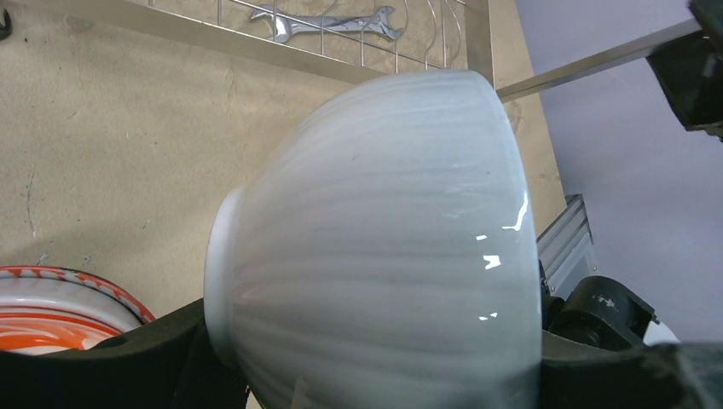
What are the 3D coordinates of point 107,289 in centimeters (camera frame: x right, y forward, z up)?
(-10.8, 15.1, -3.4)

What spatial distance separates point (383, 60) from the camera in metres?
0.382

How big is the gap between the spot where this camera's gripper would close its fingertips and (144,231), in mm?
167

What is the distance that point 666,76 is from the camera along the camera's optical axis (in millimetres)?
286

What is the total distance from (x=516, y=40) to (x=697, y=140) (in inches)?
11.24

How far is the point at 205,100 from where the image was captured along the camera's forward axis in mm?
269

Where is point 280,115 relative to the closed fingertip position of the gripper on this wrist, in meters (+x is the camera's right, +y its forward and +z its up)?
(-0.065, 0.157, 0.102)

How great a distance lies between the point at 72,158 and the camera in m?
0.218

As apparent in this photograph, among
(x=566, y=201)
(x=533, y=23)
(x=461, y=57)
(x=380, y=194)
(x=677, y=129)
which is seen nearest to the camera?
(x=380, y=194)

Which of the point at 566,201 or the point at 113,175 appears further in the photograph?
the point at 566,201

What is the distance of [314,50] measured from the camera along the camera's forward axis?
1.080 ft

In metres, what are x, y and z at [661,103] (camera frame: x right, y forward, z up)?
(0.413, 0.509, 0.147)

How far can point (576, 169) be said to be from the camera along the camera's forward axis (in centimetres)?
63.0

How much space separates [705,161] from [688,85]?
315 millimetres

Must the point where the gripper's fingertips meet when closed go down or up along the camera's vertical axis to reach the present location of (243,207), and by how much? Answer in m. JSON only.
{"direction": "up", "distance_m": 0.025}

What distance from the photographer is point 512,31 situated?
553 millimetres

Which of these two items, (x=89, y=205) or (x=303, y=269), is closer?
(x=303, y=269)

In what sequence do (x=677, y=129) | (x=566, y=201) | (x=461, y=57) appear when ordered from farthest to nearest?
(x=566, y=201) > (x=677, y=129) > (x=461, y=57)

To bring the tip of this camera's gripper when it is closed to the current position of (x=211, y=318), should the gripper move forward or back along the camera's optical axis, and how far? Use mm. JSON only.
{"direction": "back", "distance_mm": 73}

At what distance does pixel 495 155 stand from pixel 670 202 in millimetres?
658

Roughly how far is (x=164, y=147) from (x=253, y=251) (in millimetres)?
216

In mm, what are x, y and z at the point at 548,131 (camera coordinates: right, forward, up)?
(315, 633, 133)

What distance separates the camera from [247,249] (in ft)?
0.249

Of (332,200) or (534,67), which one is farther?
(534,67)

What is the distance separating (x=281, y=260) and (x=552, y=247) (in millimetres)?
611

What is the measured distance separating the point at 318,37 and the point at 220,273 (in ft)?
1.007

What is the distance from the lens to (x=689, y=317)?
0.603 meters
